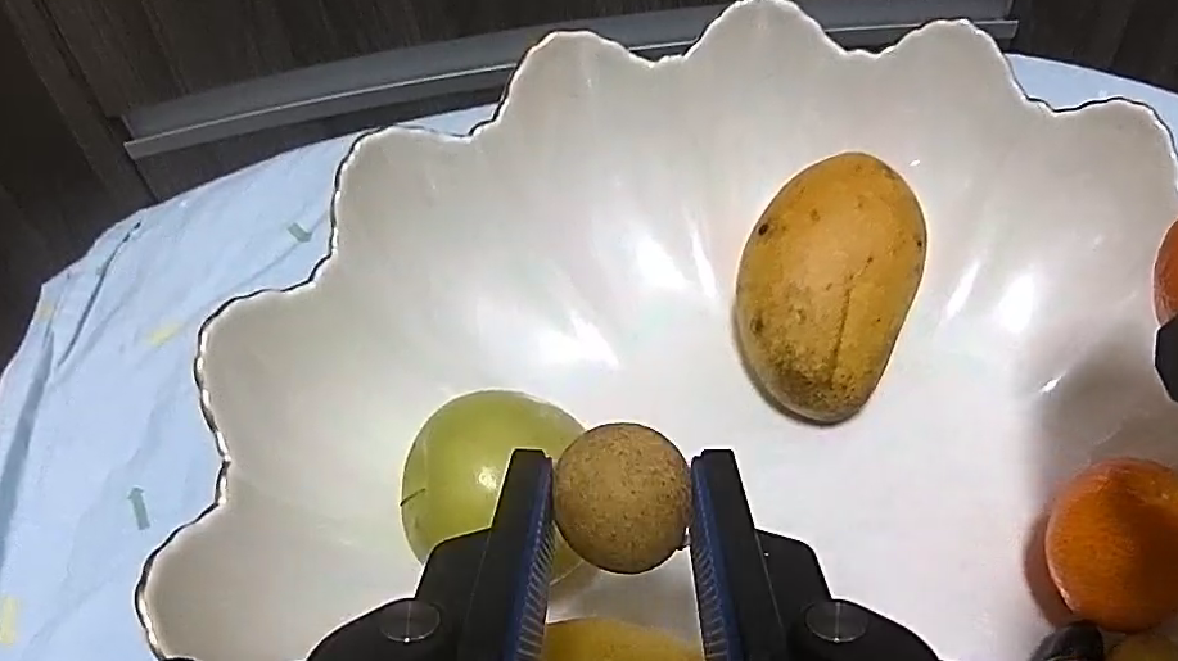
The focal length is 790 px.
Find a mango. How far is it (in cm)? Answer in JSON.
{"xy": [827, 288], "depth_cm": 19.8}
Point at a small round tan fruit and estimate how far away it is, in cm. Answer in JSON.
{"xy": [622, 498], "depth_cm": 11.0}
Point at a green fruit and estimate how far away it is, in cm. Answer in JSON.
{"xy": [464, 471], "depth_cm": 15.8}
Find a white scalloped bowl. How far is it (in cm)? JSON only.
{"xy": [603, 168], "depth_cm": 22.5}
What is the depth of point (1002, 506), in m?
0.191
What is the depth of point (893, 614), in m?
0.176
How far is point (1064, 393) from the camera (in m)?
0.206
